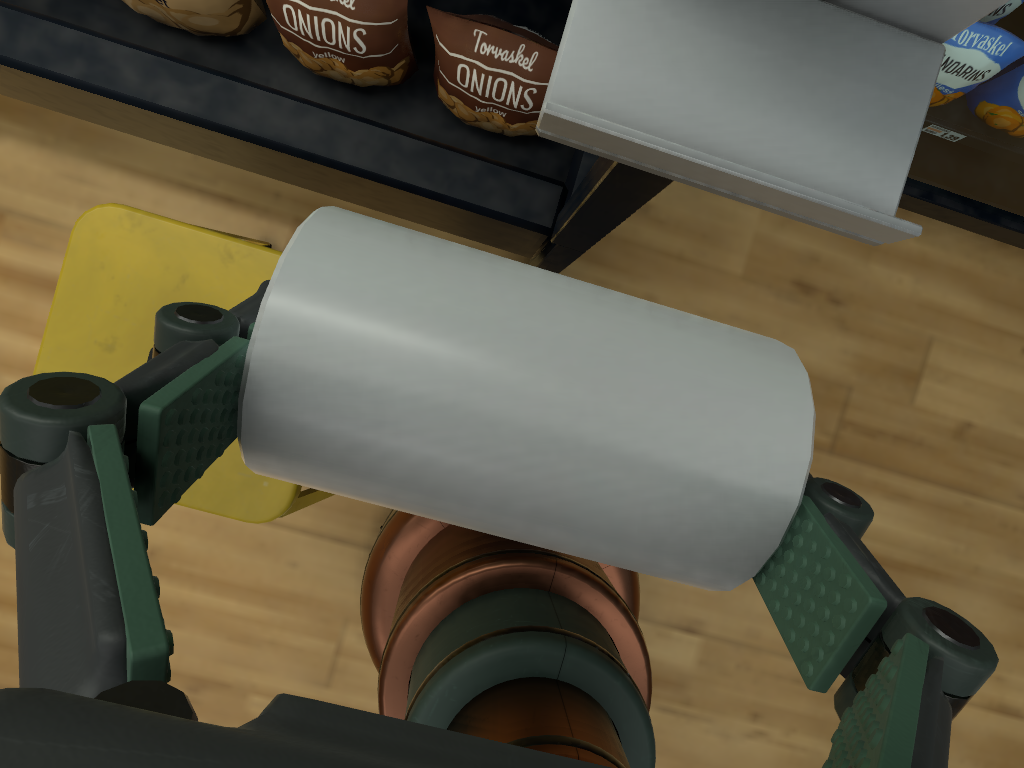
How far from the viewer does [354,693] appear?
51.50 inches

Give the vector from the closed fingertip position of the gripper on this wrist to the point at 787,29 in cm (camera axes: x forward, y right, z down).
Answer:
(6.0, 9.9, -13.5)

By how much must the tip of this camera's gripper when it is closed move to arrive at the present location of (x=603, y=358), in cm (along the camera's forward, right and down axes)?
(-3.7, 1.7, -1.1)

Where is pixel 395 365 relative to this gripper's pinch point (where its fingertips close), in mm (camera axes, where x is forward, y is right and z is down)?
(-44, -26, -9)

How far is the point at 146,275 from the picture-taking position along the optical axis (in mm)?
615

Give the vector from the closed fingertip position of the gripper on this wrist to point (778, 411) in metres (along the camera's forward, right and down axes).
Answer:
(-0.033, 0.056, 0.001)

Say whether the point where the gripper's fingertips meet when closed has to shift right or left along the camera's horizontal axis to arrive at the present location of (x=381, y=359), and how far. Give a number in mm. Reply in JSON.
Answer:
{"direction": "left", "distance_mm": 28}

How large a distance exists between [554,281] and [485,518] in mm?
57

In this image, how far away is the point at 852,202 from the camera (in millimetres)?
219

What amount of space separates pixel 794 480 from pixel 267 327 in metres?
0.11

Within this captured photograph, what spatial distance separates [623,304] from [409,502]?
0.07 m

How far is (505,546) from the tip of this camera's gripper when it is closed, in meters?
0.76

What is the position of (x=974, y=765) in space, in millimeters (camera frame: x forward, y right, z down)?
(1431, 1050, 866)

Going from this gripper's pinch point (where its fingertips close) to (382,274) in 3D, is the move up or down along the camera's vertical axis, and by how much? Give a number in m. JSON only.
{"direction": "up", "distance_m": 0.028}

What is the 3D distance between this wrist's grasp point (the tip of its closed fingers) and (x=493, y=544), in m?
0.78

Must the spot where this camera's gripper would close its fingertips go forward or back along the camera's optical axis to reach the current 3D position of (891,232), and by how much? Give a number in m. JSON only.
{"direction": "forward", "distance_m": 0.055}

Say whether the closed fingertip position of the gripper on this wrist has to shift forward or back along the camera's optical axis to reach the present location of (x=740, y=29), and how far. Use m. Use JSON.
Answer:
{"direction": "forward", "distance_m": 0.059}

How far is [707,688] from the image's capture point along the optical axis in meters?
1.37

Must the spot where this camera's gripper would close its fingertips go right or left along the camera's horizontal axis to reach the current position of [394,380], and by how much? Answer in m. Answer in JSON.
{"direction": "left", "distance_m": 0.026}

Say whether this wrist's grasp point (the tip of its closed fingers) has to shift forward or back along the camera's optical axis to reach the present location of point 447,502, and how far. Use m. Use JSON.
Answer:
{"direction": "back", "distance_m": 0.031}
